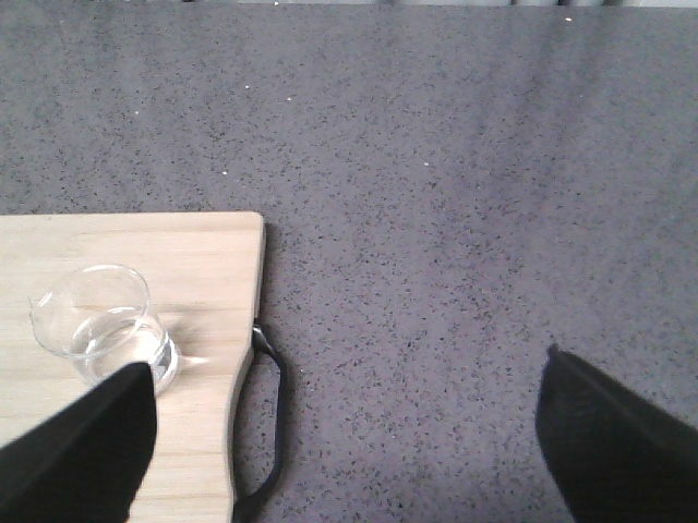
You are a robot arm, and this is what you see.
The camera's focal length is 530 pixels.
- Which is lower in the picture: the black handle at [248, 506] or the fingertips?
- The black handle at [248, 506]
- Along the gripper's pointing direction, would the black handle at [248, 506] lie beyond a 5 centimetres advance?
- Yes
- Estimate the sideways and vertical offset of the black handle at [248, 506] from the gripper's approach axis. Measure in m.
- Left by 0.05 metres and down by 0.13 metres
